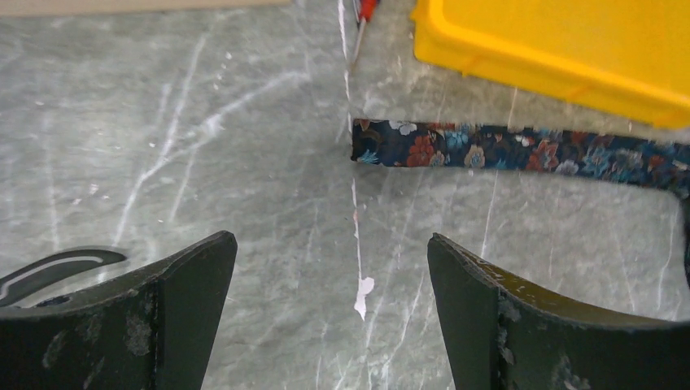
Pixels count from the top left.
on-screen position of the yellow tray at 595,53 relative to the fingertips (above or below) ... above
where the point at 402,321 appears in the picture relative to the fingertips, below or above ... below
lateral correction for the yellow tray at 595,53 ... right
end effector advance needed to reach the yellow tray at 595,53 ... 30.6 cm
